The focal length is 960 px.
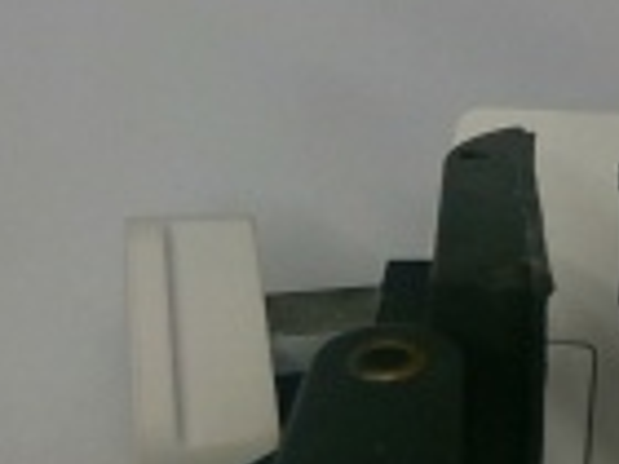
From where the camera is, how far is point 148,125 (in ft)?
0.580

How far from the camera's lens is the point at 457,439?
2.46 inches

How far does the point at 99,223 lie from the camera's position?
0.171 metres

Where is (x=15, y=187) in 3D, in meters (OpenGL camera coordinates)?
(-0.049, 0.008, -0.178)

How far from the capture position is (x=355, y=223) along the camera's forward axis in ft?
0.517

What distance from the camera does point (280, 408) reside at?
118 millimetres

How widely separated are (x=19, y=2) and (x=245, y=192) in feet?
0.221

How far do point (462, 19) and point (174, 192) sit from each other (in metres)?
0.058

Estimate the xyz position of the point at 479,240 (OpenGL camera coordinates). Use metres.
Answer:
(0.014, -0.001, -0.079)

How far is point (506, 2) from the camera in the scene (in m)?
0.168

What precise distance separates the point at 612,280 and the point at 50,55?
0.128 metres

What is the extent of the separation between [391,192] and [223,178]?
1.15 inches

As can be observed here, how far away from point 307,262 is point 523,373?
3.41 inches

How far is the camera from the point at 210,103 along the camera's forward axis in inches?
6.90

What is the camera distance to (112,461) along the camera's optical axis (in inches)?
5.97

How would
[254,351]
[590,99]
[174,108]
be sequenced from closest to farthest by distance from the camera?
[254,351]
[590,99]
[174,108]

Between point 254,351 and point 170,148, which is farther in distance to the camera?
point 170,148

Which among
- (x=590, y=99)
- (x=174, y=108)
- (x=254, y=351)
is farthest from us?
(x=174, y=108)

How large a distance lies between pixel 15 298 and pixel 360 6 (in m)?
0.076

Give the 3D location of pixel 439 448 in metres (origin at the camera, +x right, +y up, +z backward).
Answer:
(0.009, -0.014, -0.062)

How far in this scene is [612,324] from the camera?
0.095 meters
